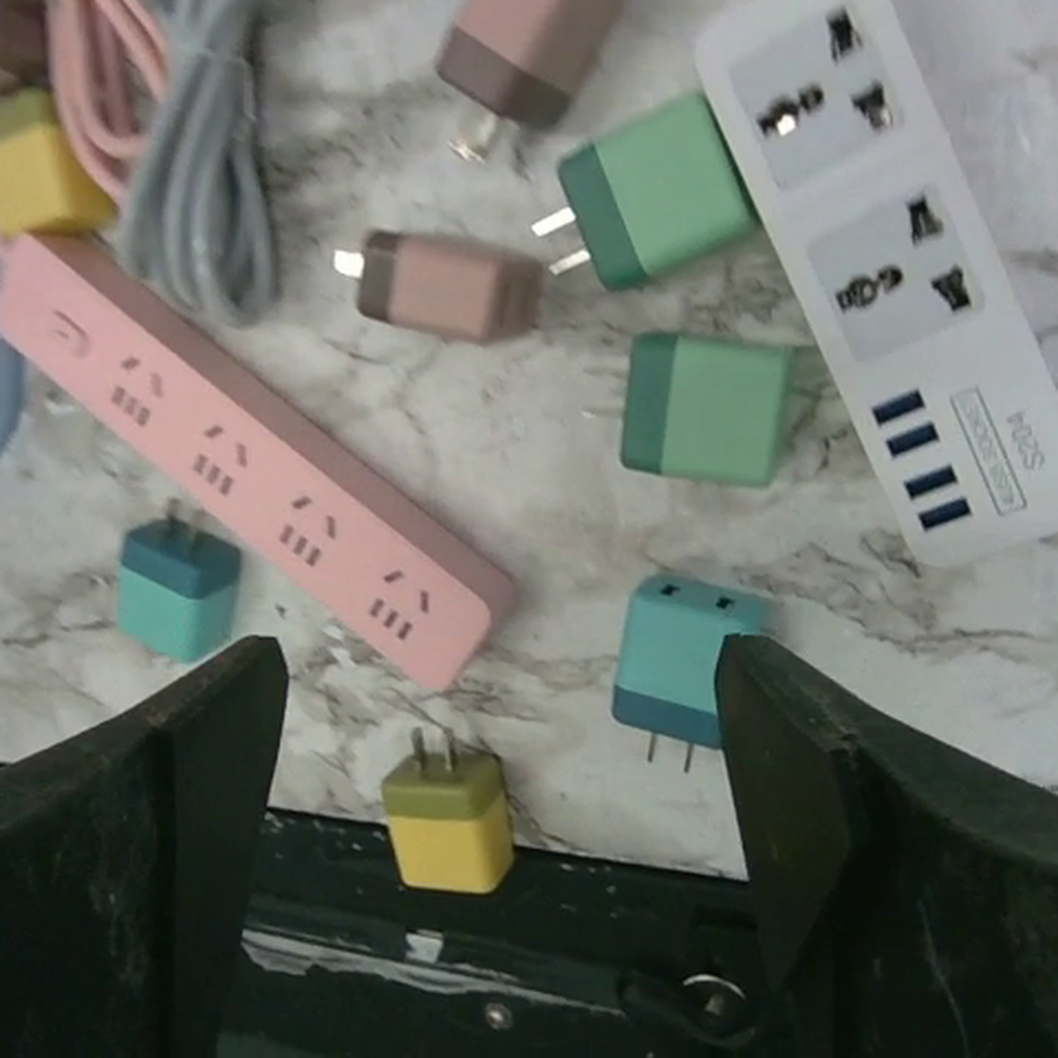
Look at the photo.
**To move the yellow cube seen at (42, 197) to the centre of the picture, should it be slid right or left?**
right

**Suppose the white power strip seen at (816, 87) and the pink power strip seen at (276, 479) swapped spots. In the image, which side of the pink power strip seen at (276, 479) would the white power strip seen at (816, 87) then be on: left or right?**
left

**Sharing only one half of the picture, left or right, which half would mostly show the pink power strip seen at (276, 479)?**
left

**If the robot grabbed at the view's centre and missed the white power strip seen at (816, 87), on which side of the white power strip seen at (816, 87) did that attempt land, left or right?**
left

**If you cropped rows off the top of the photo one at a time, which of the yellow cube seen at (42, 197) or the pink power strip seen at (276, 479) would disappear first?**
the yellow cube

